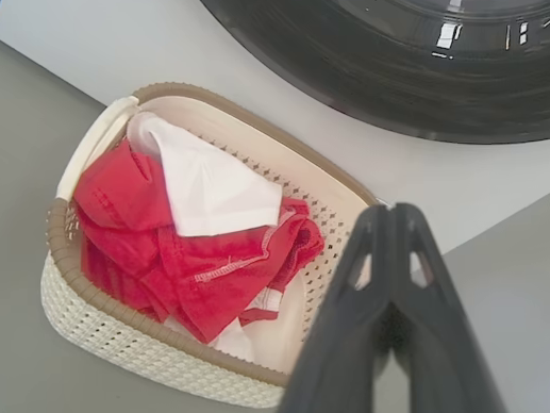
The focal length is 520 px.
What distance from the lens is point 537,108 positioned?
1.291 feet

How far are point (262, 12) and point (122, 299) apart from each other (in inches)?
10.51

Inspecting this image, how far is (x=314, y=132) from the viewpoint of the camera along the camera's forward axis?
529 millimetres

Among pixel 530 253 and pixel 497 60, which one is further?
pixel 530 253

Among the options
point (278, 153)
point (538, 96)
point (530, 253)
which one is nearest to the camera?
point (538, 96)

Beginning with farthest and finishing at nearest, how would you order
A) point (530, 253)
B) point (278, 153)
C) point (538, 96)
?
point (530, 253)
point (278, 153)
point (538, 96)

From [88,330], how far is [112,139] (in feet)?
0.49

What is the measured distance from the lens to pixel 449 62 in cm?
41.5

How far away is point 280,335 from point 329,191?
6.42 inches

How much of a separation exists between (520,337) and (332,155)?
0.56m

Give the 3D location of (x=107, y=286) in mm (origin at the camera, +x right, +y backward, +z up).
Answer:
(-134, -470, -66)

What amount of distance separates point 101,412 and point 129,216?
171 millimetres

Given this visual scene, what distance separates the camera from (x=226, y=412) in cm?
53.2

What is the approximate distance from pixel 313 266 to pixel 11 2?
1.273 ft

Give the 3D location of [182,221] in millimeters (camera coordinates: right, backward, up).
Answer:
(-73, -454, -12)

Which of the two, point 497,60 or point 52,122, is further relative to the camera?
point 52,122

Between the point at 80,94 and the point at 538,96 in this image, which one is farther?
the point at 80,94

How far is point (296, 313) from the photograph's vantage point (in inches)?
22.23

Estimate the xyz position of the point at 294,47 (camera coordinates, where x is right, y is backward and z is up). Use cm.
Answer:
(1.7, -44.1, 13.7)

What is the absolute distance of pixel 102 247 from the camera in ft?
1.49

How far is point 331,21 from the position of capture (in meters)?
0.43

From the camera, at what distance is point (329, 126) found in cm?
51.8

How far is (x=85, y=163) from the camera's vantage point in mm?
427
